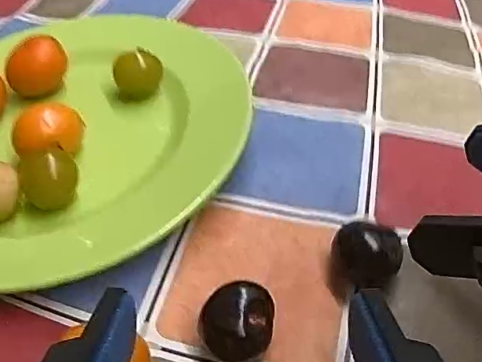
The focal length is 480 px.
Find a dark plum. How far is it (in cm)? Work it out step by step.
Position in the image: (236, 320)
Endpoints: (199, 321), (273, 321)
Span in pixels = 273 − 199 = 74 px
Real span ≈ 2.5 cm
Depth = focal length × real span ÷ span in pixels = 480 × 2.5 ÷ 74 = 16.2 cm
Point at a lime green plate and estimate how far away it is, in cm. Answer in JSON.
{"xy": [157, 156], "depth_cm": 23.7}
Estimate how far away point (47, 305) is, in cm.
18.3
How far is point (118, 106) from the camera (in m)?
0.268
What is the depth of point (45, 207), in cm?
20.6
